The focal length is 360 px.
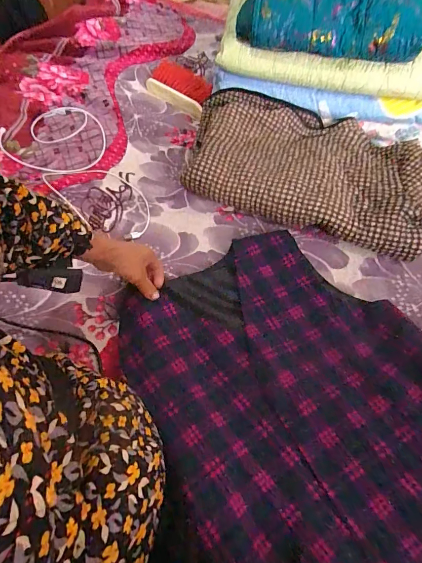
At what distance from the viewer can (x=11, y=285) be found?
1.866ft

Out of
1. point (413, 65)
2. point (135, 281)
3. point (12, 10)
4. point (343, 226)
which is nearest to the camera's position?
point (135, 281)

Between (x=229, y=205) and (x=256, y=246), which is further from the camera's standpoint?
(x=229, y=205)

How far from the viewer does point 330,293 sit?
59.5cm

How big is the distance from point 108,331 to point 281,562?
361 mm

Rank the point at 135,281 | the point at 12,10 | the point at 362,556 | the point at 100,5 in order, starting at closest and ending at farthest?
1. the point at 362,556
2. the point at 135,281
3. the point at 12,10
4. the point at 100,5

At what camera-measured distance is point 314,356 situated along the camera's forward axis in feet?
1.781

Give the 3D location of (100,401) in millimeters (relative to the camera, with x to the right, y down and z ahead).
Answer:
(-105, 113, 342)

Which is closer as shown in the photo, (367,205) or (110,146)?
(367,205)

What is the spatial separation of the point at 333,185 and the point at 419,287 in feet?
0.744

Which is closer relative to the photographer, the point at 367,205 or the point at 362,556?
the point at 362,556

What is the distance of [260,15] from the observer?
2.160ft

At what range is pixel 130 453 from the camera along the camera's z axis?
311 mm

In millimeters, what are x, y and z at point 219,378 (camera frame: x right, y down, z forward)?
(11, 136, 510)

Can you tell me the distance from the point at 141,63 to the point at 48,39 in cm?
23.6

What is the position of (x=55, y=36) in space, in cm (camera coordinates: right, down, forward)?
(-39.8, -62.8, 87.6)

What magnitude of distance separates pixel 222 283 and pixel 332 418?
0.842ft

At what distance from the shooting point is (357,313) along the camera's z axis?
57.5 cm

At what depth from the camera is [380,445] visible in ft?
1.526

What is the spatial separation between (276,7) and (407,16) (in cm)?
23.1

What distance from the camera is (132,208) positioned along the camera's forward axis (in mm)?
704

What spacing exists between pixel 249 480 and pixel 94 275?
0.390 meters

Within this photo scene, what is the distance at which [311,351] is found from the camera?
1.795 ft
